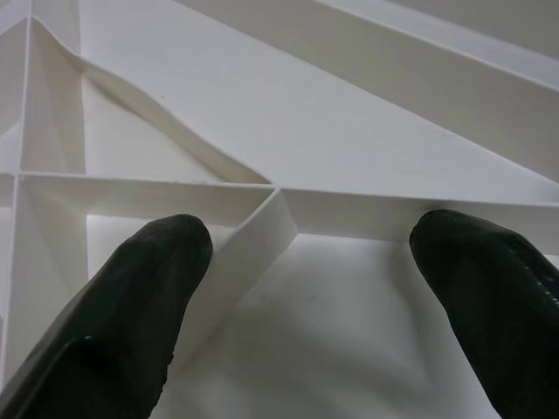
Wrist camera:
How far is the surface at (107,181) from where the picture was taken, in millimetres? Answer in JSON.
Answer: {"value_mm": 114}
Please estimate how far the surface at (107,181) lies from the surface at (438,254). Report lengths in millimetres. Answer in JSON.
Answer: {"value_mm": 101}
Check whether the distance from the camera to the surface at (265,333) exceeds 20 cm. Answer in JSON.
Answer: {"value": false}
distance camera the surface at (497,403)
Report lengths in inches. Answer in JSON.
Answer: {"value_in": 2.5}
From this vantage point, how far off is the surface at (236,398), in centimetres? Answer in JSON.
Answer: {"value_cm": 9.9}
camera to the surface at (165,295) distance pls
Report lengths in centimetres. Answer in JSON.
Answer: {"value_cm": 6.8}
